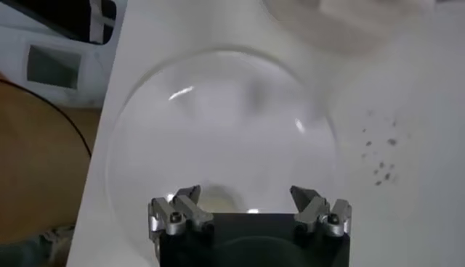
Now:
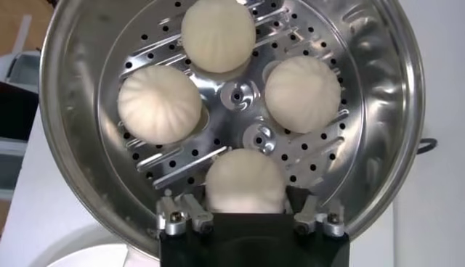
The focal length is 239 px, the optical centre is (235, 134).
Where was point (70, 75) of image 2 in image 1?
out of view
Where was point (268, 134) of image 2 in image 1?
out of view
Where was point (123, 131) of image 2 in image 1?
out of view
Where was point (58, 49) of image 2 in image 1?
out of view
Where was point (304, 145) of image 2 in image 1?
out of view
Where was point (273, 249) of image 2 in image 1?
on the gripper
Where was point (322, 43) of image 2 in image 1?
out of view
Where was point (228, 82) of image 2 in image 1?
out of view
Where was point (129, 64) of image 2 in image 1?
out of view
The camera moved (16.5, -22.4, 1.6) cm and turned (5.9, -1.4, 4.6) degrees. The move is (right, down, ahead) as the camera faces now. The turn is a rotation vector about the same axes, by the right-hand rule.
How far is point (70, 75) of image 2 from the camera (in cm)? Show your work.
Same point in image 1: out of view, so can't triangulate
Depth by eye: about 19.4 cm
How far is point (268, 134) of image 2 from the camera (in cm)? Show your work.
Same point in image 1: out of view, so can't triangulate
Depth by eye: about 24.8 cm
